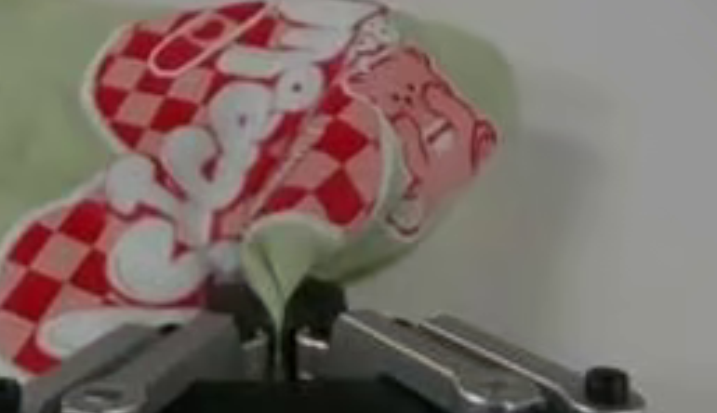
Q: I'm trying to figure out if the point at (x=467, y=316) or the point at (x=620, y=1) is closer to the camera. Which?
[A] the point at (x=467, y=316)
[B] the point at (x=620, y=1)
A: [A] the point at (x=467, y=316)
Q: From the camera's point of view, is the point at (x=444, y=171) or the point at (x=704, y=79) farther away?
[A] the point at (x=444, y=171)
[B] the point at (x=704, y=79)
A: [B] the point at (x=704, y=79)
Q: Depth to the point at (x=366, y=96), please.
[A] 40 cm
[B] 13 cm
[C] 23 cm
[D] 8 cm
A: [C] 23 cm
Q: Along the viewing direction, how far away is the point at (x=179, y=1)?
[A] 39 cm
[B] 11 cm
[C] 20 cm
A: [A] 39 cm
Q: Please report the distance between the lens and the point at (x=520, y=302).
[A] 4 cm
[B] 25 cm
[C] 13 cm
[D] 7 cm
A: [B] 25 cm
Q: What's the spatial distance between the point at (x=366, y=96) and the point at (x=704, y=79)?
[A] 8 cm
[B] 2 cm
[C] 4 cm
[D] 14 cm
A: [D] 14 cm
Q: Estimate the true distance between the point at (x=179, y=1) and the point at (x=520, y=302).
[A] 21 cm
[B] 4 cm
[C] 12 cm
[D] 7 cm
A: [A] 21 cm
